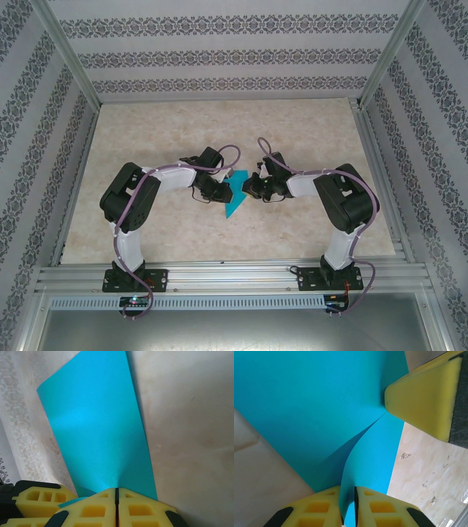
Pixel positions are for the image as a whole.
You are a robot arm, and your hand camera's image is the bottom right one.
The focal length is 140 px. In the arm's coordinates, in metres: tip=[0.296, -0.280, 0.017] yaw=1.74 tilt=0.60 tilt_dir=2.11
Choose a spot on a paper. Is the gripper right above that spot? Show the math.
Paper: at (314, 406)
Where the gripper would land: (349, 493)
Gap right in the picture ≈ -0.019 m
Gap up in the picture ≈ 0.055 m
Picture right, in the arm's axes = (cos(yaw), sin(yaw)) = (cos(1.74), sin(1.74)) = (-0.168, 0.986)
Picture up, in the arm's axes = (-sin(yaw), cos(yaw)) = (-0.986, -0.168)
Move = gap right * picture right + gap up * picture up = -0.019 * (-0.168, 0.986) + 0.055 * (-0.986, -0.168) = (-0.051, -0.028) m
Goal = tip + move = (0.296, -0.280) + (-0.051, -0.028) = (0.245, -0.308) m
Distance to move = sqrt((-0.051)^2 + (-0.028)^2) = 0.058 m
Lined up (within 0.02 m)? 0.058 >= 0.02, so no
